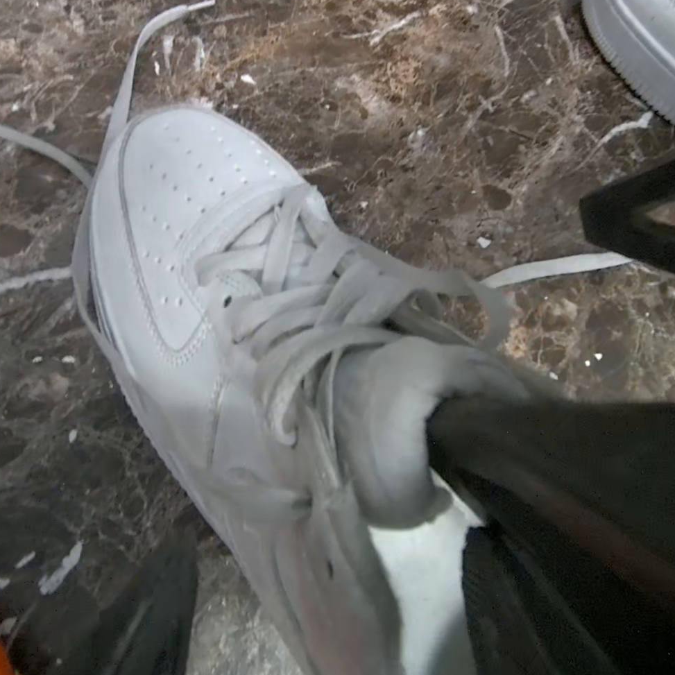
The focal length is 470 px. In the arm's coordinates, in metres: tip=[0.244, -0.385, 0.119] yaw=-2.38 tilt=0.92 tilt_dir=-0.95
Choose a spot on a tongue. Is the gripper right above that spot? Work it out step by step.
Tongue: pixel (390, 429)
Going straight down, the gripper lands at: (277, 533)
Error right in the picture: about 0.009 m
Error up in the picture: about 0.020 m
Picture right, in the arm's axes = (cos(yaw), sin(yaw)) = (cos(-2.38), sin(-2.38)) = (-0.724, -0.690)
Picture up, in the arm's axes = (-sin(yaw), cos(yaw)) = (0.690, -0.724)
Move = error right * picture right + error up * picture up = 0.009 * (-0.724, -0.690) + 0.020 * (0.690, -0.724) = (0.007, -0.021) m
Goal = tip + move = (0.244, -0.385) + (0.007, -0.021) = (0.251, -0.406) m
Distance to move = sqrt(0.007^2 + (-0.021)^2) = 0.022 m
Lined up (within 0.02 m)? 0.022 >= 0.02, so no
